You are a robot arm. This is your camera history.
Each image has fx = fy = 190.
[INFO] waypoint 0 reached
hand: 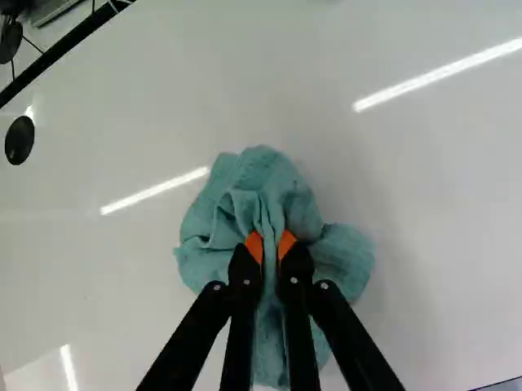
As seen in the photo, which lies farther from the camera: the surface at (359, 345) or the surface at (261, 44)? the surface at (261, 44)
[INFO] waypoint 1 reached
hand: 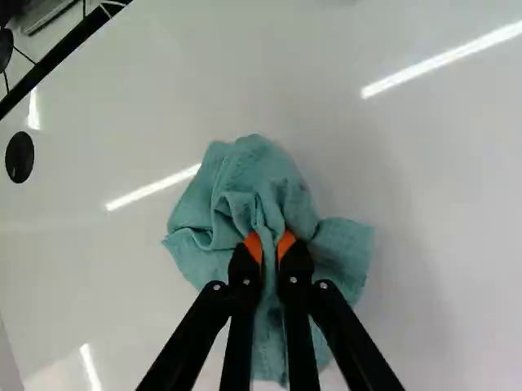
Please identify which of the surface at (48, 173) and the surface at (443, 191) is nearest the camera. the surface at (443, 191)
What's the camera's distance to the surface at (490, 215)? 163 mm
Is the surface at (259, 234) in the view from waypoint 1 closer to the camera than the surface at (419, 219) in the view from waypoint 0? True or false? true
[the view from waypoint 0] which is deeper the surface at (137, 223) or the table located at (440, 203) the surface at (137, 223)
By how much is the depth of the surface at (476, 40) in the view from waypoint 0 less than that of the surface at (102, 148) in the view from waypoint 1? 93 mm
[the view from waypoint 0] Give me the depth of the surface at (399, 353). 184 mm
